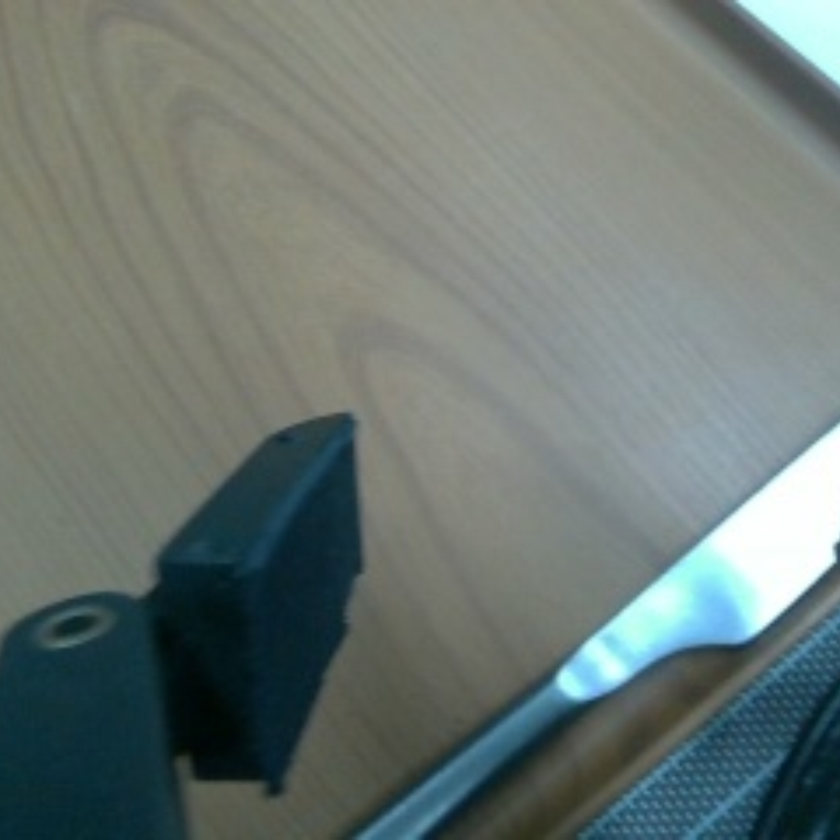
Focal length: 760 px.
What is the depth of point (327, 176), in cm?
19.9
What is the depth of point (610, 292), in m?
0.181
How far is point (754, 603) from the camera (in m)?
0.155
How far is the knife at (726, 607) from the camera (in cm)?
15.3
